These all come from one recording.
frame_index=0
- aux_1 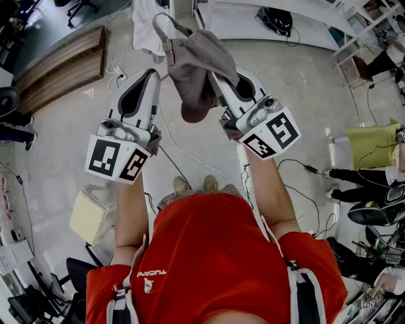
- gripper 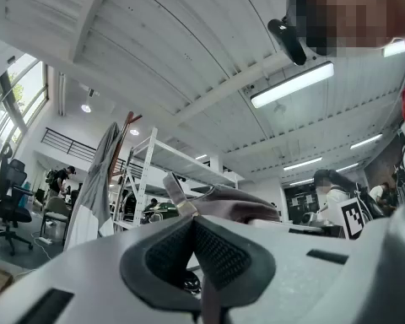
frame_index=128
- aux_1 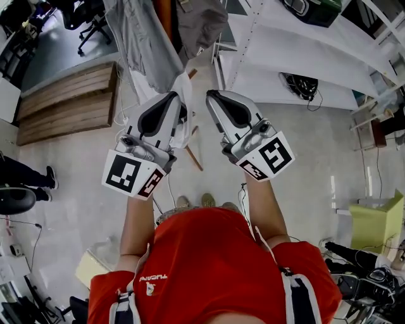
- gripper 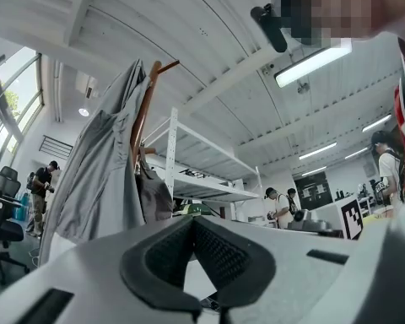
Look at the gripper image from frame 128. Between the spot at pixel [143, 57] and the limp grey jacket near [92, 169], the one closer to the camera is the limp grey jacket near [92, 169].
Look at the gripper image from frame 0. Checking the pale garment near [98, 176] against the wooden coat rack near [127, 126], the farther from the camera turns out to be the wooden coat rack.
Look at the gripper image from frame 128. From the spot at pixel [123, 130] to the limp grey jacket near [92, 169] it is 0.07 meters.
